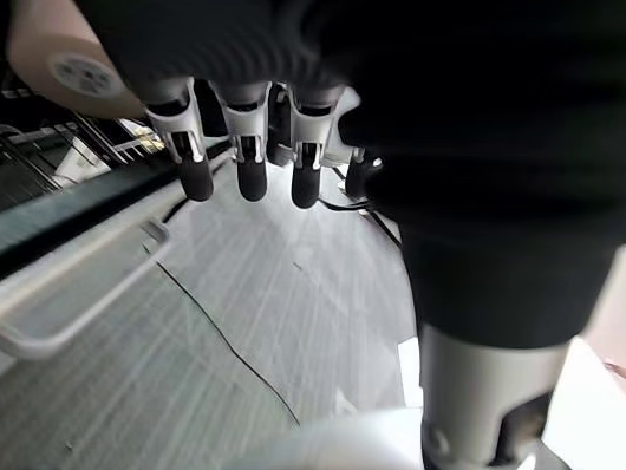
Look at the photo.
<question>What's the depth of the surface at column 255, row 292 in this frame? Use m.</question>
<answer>1.231 meters</answer>
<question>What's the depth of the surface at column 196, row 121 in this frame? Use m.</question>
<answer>0.152 meters</answer>
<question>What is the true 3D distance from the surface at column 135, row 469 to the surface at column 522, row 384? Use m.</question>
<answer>0.779 meters</answer>
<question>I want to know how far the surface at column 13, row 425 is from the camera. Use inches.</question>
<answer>21.3 inches</answer>
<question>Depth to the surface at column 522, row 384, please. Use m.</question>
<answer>0.063 meters</answer>
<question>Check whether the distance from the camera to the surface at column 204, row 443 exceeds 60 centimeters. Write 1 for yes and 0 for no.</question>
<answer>1</answer>
